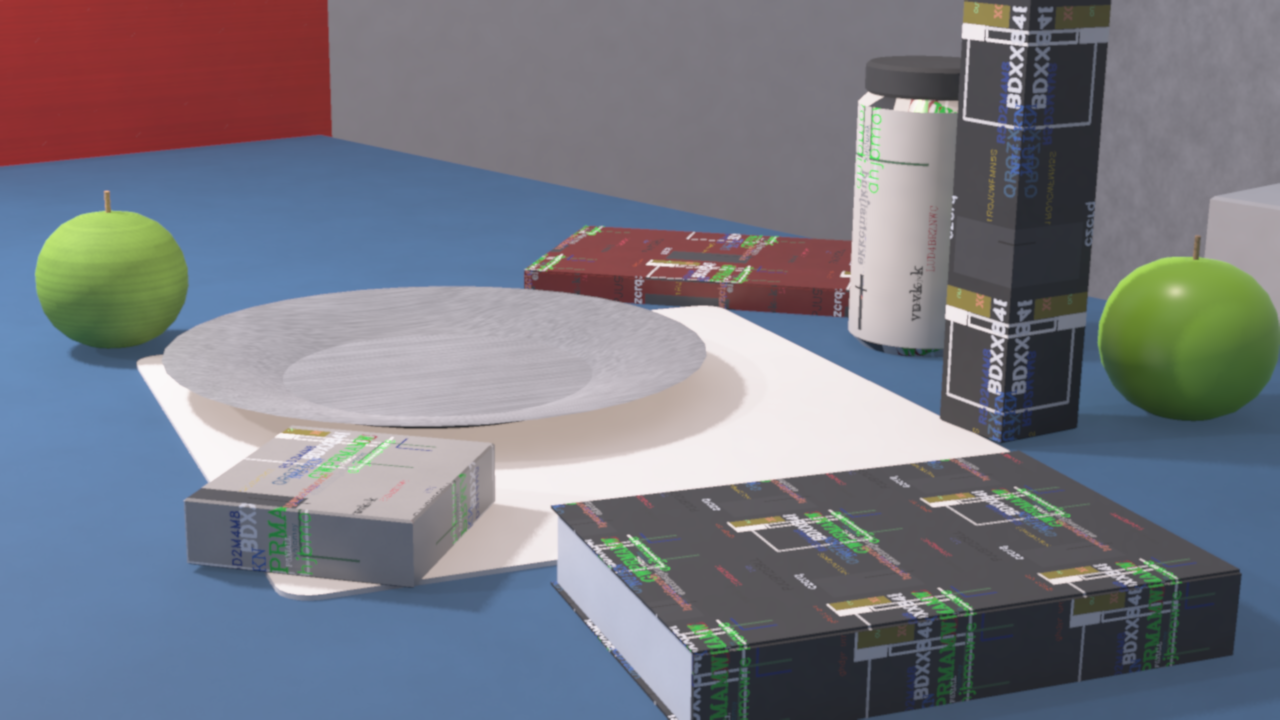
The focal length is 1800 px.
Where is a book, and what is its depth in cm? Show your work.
Position in the image: (885, 589)
Edge pixels: (587, 625), (1210, 553)
Size in pixels = sqrt((1210 - 587)**2 + (625 - 553)**2) = 627 px
Physical size ~ 19.1 cm
Depth = focal length * physical size / size in pixels = 1800 * 19.1 / 627 = 54.8 cm
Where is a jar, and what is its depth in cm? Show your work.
Position in the image: (904, 204)
Edge pixels: (893, 354), (911, 56)
Size in pixels = sqrt((911 - 893)**2 + (354 - 56)**2) = 299 px
Physical size ~ 14.2 cm
Depth = focal length * physical size / size in pixels = 1800 * 14.2 / 299 = 85.5 cm
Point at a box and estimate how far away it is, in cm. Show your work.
Position in the image: (342, 506)
Edge pixels: (195, 493), (479, 517)
Size in pixels = sqrt((479 - 195)**2 + (517 - 493)**2) = 285 px
Physical size ~ 9.8 cm
Depth = focal length * physical size / size in pixels = 1800 * 9.8 / 285 = 61.9 cm
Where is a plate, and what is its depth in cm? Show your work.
Position in the image: (434, 356)
Edge pixels: (163, 357), (705, 357)
Size in pixels = 705 - 163 = 542 px
Physical size ~ 23.7 cm
Depth = focal length * physical size / size in pixels = 1800 * 23.7 / 542 = 78.7 cm
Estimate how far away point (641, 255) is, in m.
1.023
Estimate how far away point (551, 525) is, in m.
0.637
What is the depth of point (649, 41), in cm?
395.4
